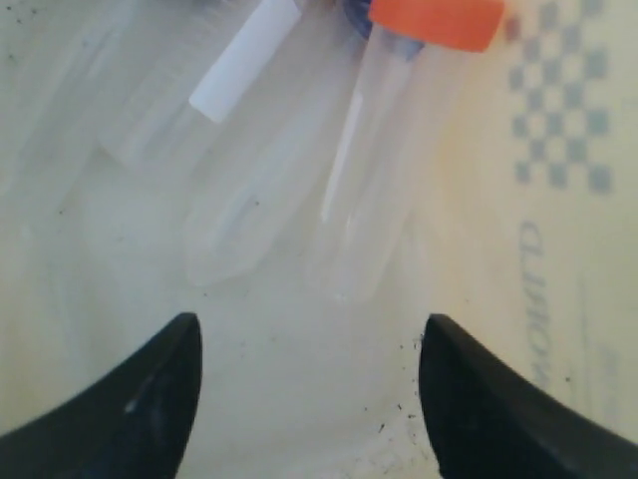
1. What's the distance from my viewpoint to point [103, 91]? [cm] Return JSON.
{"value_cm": 16.5}
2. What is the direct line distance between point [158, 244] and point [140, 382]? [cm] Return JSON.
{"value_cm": 10.0}
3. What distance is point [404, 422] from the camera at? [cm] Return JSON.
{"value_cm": 21.0}
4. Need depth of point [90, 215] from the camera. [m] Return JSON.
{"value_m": 0.171}
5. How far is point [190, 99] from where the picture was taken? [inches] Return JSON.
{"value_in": 6.7}
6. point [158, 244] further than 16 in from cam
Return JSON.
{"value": false}
